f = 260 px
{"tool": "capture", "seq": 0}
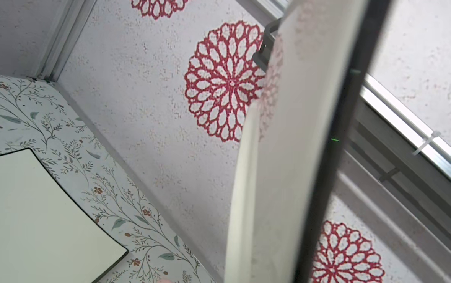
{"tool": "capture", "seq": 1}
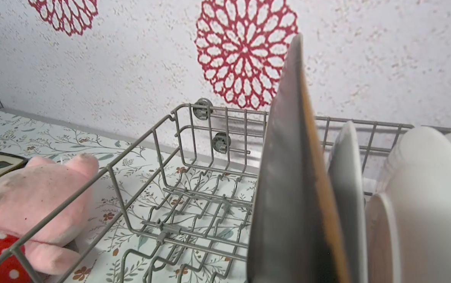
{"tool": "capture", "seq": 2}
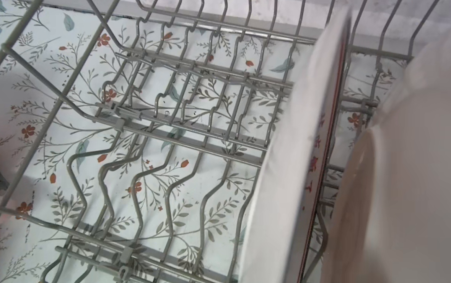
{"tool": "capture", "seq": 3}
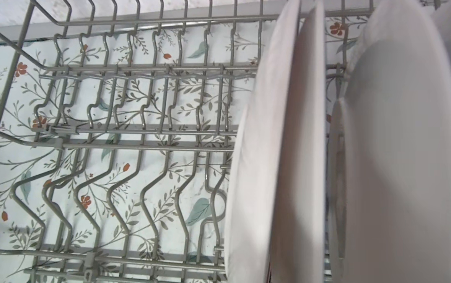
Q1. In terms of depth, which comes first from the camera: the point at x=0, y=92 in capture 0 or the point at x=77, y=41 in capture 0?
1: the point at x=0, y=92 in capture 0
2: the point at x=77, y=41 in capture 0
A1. 1

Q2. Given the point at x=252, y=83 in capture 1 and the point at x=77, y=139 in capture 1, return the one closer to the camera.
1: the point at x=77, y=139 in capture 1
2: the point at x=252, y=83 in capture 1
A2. 2

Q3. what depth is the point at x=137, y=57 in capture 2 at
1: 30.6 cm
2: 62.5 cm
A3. 1

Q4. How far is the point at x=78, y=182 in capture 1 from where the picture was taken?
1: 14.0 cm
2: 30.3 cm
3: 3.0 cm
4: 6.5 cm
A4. 2

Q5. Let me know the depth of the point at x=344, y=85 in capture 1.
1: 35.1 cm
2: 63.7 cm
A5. 1

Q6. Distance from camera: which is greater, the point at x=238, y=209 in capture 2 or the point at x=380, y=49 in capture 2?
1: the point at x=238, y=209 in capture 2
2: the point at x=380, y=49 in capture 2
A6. 2

